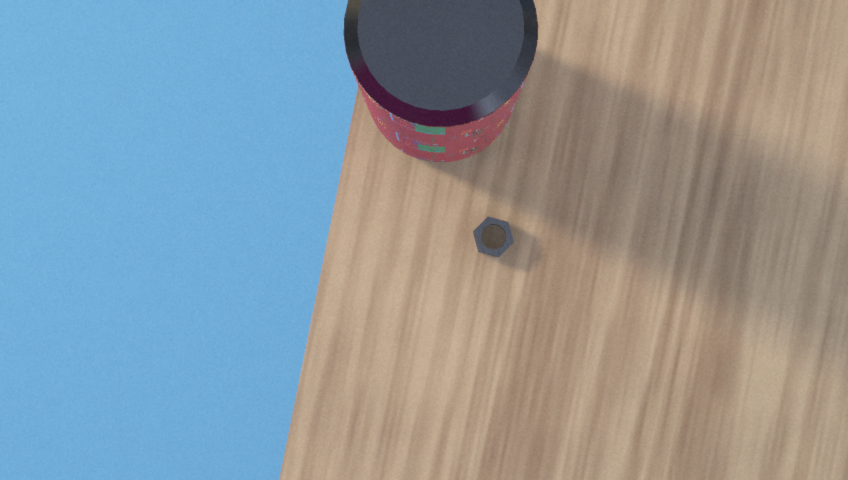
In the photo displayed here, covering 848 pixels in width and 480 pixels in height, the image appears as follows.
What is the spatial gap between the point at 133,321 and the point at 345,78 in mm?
261

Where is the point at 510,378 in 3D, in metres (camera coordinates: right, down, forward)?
(0.031, 0.049, 0.552)

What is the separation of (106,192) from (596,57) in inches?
30.81

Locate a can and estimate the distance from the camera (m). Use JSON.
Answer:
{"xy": [440, 69], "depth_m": 0.421}

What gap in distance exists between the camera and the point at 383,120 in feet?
1.539

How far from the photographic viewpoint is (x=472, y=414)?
552mm

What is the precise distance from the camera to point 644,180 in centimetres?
55.3

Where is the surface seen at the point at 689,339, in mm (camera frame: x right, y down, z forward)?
(94, 35, 552)

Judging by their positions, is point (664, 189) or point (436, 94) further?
point (664, 189)

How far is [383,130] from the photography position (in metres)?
0.516

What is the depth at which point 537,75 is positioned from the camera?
55.5 cm

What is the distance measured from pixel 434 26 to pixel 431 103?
21 mm

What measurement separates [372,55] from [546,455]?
190mm

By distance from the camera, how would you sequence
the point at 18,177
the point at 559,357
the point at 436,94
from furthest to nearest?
the point at 18,177 → the point at 559,357 → the point at 436,94

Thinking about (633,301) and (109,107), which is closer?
(633,301)

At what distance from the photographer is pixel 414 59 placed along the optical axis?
421 millimetres

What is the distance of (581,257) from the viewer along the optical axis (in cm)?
55.3

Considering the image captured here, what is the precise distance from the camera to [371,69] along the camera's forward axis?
421mm
